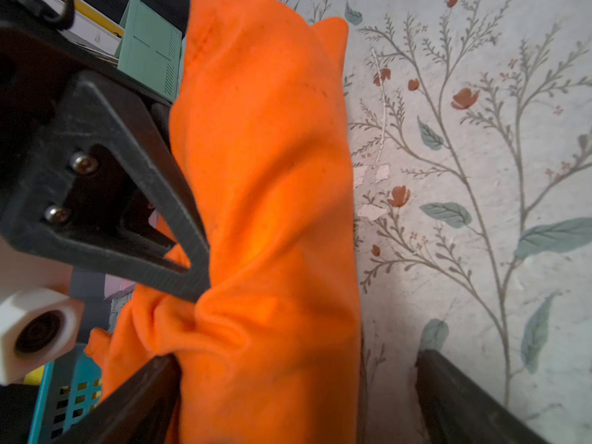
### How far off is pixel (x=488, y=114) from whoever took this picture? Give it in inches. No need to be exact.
5 in.

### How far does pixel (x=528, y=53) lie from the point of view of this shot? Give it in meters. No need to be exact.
0.12 m.

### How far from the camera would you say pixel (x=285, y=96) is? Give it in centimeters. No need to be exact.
7 cm.

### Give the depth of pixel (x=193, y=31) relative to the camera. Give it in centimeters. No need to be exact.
8 cm.

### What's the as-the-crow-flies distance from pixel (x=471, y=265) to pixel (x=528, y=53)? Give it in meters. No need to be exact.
0.10 m.

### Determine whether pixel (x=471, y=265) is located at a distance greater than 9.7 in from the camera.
No.

